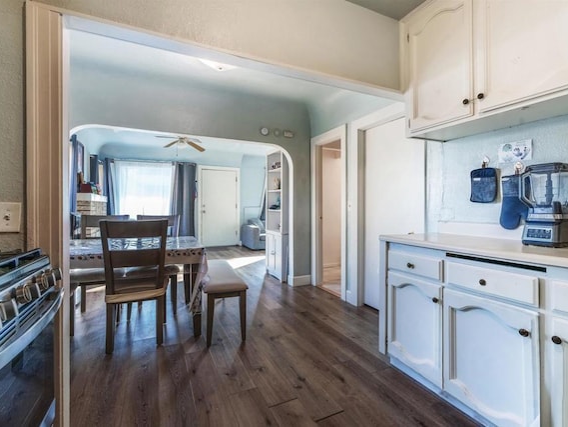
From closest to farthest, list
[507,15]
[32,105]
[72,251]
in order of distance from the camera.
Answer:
[32,105], [507,15], [72,251]

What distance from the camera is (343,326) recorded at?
2.58 metres

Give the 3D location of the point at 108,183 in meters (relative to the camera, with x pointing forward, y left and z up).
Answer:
(6.22, 3.68, 0.63)

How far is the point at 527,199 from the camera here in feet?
5.18

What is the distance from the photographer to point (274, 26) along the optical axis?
5.26 feet

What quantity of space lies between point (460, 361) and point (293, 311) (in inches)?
68.0

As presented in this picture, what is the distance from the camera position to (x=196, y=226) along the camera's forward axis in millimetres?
7210

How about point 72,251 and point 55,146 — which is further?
point 72,251

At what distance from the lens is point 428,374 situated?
5.29ft

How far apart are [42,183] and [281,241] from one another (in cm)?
309

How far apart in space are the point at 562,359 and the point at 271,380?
1458 millimetres

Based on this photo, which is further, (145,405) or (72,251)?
(72,251)

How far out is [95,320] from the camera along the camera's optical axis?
9.08ft

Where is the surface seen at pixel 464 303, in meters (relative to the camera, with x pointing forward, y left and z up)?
(1.42, -0.92, -0.46)

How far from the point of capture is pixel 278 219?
179 inches

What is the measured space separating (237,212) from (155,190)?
201cm

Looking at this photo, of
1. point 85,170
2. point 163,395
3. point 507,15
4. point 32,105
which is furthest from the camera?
point 85,170

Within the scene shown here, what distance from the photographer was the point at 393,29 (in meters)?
1.99

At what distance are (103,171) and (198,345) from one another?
5158 millimetres

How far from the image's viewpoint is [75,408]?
62.0 inches

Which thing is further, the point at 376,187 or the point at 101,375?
the point at 376,187

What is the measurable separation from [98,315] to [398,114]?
11.3ft

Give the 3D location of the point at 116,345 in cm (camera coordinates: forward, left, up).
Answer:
(228, 129, -102)
